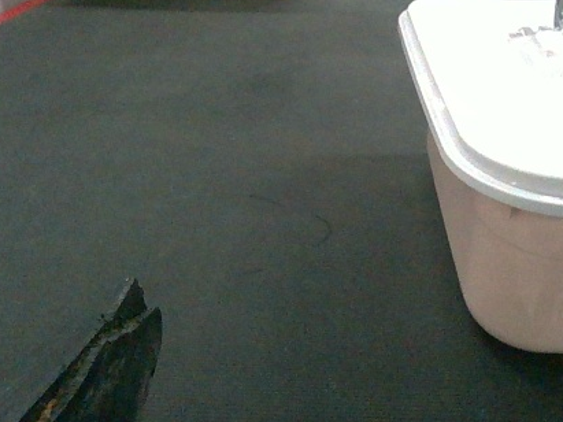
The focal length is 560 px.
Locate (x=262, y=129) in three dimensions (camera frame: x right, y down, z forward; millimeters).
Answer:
(-22, -96, 647)

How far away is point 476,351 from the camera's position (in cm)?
35.9

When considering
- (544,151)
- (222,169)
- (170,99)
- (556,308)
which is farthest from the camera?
(170,99)

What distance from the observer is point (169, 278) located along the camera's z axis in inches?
17.19

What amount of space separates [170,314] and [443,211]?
0.229 m

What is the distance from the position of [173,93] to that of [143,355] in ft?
2.251

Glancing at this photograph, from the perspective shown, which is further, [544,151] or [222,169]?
[222,169]

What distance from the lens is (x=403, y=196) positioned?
51.5 cm

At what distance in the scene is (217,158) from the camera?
594 millimetres

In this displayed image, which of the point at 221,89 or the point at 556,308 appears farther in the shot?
the point at 221,89

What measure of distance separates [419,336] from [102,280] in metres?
0.241

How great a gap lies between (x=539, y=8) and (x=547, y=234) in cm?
27.6

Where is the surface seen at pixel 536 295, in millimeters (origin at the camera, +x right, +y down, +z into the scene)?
(145, 49, 305)

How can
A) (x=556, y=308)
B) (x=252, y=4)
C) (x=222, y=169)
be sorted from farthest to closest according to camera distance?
(x=252, y=4), (x=222, y=169), (x=556, y=308)

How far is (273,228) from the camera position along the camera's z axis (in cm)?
48.2

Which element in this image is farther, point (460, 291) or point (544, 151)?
point (460, 291)

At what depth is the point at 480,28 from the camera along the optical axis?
0.422m

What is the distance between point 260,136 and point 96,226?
0.216m

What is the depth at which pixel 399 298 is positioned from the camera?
40.3cm

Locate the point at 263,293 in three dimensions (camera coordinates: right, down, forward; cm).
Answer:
(-1.3, 6.1, 41.6)

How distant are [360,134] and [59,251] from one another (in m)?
0.335

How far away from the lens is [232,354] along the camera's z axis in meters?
0.374

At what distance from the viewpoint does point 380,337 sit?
0.375 m
